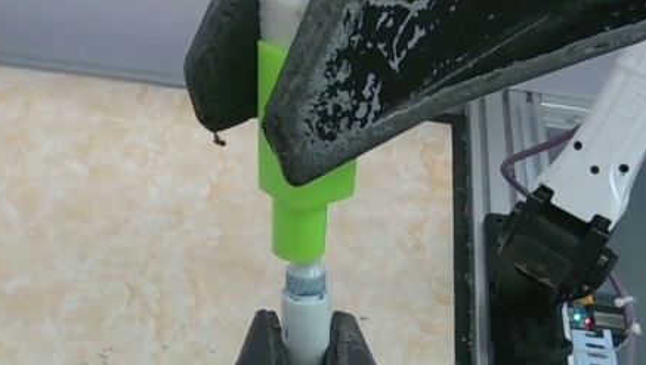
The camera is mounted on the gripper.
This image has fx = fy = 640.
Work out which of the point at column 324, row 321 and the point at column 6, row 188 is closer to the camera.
The point at column 324, row 321
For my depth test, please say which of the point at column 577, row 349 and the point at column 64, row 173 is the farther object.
The point at column 64, row 173
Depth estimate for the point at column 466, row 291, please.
0.619 m
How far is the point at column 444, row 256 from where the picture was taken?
0.645 m
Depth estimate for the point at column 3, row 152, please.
0.696 m
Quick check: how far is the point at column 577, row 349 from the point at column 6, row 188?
0.589 m
